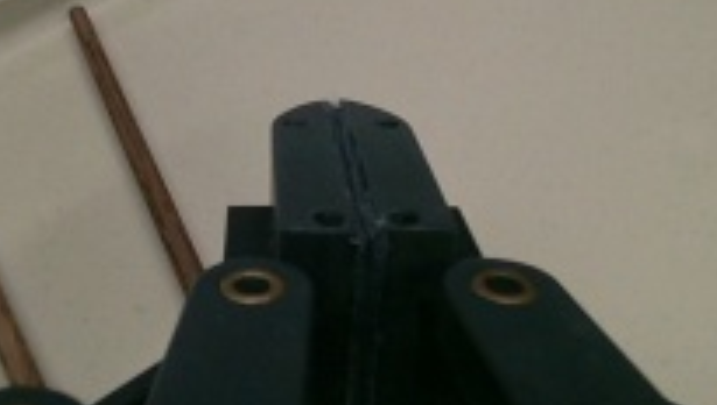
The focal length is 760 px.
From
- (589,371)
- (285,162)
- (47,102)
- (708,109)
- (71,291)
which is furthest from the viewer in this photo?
(708,109)

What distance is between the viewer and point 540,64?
189mm

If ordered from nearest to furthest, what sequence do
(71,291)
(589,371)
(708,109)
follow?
(589,371) → (71,291) → (708,109)

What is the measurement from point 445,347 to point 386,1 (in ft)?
0.446

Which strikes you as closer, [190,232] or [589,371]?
[589,371]

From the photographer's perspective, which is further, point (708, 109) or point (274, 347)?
point (708, 109)

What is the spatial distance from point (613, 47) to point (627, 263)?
0.194 ft

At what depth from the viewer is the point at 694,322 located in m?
0.160

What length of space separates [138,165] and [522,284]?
0.107m

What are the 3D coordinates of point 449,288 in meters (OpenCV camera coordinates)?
(0.008, 0.008, 0.075)

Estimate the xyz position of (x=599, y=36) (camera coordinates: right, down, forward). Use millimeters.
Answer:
(59, -42, 196)

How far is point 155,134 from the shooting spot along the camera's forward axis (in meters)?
0.166

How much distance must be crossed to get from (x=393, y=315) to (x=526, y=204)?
94 mm

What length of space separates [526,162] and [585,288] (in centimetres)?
3.0

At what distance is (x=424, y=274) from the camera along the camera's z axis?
8.1cm

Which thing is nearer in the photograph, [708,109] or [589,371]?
[589,371]

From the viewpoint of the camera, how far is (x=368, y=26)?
189 millimetres

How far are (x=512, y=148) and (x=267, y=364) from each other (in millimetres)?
123

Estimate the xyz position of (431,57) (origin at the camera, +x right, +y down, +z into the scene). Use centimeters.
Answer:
(1.7, -3.6, 18.6)

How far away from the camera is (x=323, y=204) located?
8.4 centimetres

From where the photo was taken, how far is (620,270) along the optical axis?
164mm

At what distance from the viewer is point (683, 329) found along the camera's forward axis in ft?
0.523

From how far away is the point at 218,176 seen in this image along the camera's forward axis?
163 mm
